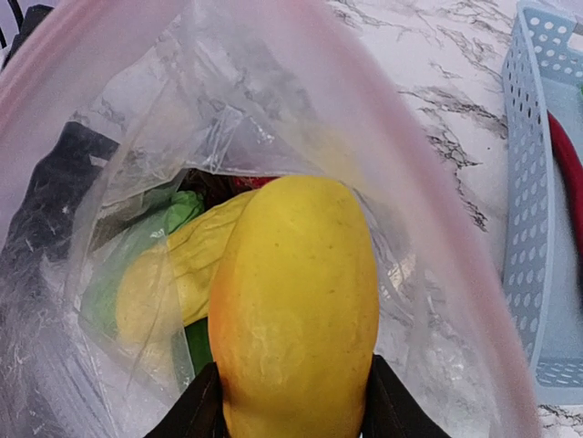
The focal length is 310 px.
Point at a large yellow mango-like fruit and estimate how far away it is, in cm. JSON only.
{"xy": [294, 309], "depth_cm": 7.3}
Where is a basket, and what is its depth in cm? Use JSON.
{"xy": [549, 273], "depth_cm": 12.8}
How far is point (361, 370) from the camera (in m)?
0.075
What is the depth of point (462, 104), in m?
0.245
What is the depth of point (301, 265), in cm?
7.7
